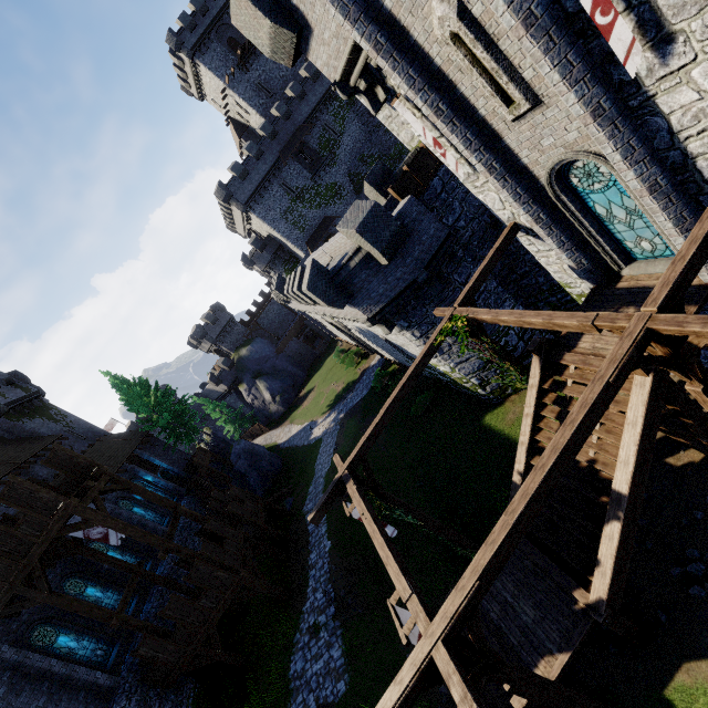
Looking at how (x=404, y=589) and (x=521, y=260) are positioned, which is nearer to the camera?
(x=404, y=589)

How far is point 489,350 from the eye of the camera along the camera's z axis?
11.9 meters

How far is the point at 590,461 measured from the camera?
8930 millimetres

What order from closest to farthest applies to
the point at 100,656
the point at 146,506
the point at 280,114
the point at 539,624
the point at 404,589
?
the point at 404,589, the point at 539,624, the point at 100,656, the point at 146,506, the point at 280,114

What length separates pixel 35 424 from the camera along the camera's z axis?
3322 cm

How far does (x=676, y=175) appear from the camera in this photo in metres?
7.01

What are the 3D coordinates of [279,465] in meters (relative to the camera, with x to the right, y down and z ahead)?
(-8.30, 12.36, 39.34)

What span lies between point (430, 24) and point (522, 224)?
5.97 meters

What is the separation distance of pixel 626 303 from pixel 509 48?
6786mm

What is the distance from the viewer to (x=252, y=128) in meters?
52.6

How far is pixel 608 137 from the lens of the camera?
21.5 ft

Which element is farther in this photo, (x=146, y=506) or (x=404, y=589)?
(x=146, y=506)

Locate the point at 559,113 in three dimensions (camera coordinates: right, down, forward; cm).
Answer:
(423, -496, 730)

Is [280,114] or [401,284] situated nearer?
[401,284]

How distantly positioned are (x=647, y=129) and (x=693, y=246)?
259cm

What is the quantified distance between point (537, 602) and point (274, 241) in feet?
158

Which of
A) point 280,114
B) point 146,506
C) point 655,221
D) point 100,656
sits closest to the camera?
point 655,221

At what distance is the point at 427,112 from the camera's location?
8680mm

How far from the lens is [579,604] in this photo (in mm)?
8805

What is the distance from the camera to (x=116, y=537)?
17.7 meters

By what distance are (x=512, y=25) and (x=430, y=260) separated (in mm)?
8354

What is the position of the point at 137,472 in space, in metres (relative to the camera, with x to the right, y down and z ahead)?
(-18.75, 10.31, 30.69)

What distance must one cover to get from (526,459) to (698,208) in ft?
24.2
